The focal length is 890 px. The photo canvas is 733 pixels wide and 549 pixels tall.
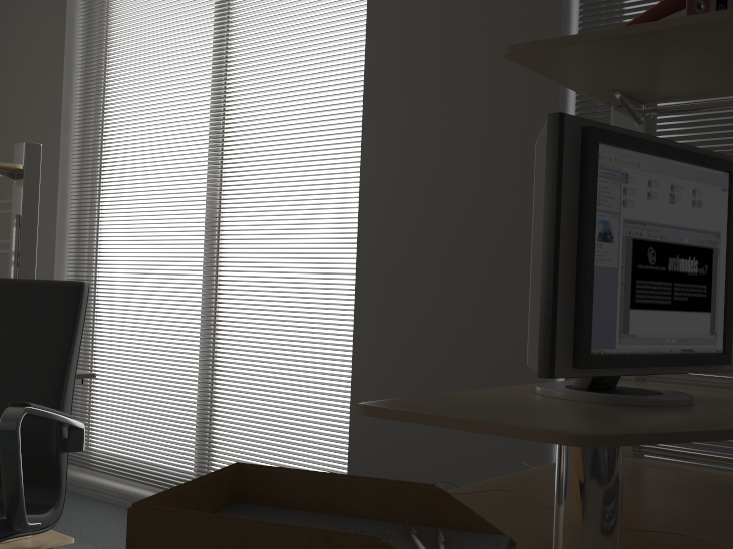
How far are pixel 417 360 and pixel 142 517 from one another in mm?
2475

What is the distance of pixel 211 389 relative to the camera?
161 inches

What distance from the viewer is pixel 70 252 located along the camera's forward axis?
4.61 metres

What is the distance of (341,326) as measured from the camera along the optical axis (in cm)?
365

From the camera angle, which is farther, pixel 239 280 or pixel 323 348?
pixel 239 280

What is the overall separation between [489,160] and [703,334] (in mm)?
1641

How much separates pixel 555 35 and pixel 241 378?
190cm

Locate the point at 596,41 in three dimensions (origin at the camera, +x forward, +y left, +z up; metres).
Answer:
(1.44, -0.36, 0.37)

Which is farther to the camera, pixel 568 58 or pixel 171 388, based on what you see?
pixel 171 388

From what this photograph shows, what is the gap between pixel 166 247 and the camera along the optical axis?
14.2 ft

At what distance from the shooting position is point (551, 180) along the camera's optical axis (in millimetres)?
1273

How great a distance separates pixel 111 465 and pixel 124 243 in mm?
1123

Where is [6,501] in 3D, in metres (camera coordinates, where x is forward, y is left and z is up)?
(1.81, 0.75, -0.47)

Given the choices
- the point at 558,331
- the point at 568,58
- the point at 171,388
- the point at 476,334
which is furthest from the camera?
the point at 171,388

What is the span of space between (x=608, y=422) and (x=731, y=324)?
0.52 meters

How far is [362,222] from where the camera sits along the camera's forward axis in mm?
3379

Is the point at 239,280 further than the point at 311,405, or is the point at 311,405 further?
the point at 239,280

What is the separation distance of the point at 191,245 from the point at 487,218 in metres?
1.72

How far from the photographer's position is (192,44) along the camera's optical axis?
414 cm

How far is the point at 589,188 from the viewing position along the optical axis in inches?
50.6

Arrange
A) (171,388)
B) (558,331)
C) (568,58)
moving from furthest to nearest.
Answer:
(171,388) → (568,58) → (558,331)

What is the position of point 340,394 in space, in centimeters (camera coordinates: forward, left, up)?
(350, 10, -47)

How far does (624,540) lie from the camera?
118cm
